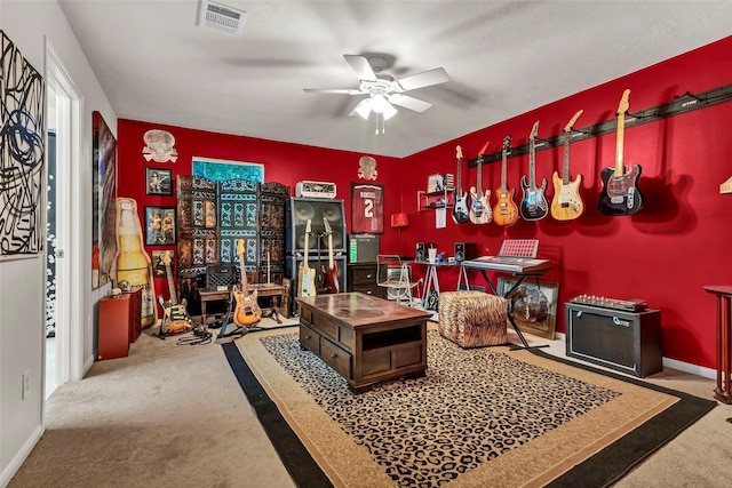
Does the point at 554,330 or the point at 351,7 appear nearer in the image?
the point at 351,7

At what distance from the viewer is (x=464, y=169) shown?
196 inches

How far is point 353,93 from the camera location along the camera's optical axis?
295 centimetres

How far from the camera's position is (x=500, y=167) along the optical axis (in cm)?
443

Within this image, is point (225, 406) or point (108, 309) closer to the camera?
point (225, 406)

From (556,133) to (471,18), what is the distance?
78.7 inches

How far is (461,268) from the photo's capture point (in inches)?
193

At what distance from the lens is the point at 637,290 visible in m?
3.14

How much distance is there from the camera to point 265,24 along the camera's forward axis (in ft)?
7.92

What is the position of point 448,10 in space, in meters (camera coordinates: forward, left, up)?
(2.30, -0.56, 1.59)

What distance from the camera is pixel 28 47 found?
1.80 m

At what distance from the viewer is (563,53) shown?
281cm

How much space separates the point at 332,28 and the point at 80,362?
10.5 ft

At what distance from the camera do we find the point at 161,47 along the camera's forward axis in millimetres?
2711

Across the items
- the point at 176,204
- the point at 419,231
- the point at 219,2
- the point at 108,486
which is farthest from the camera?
the point at 419,231

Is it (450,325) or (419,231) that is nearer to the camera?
(450,325)

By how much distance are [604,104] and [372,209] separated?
3.65 meters

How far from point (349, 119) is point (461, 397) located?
3425 mm

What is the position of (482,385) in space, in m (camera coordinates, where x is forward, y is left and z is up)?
(2.49, -0.86, -1.04)

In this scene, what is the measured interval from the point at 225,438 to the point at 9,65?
2109 millimetres

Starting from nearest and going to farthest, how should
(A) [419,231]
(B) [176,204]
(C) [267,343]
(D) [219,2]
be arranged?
1. (D) [219,2]
2. (C) [267,343]
3. (B) [176,204]
4. (A) [419,231]

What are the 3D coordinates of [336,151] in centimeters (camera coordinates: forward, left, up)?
(579, 50, 158)

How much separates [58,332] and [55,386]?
396 millimetres
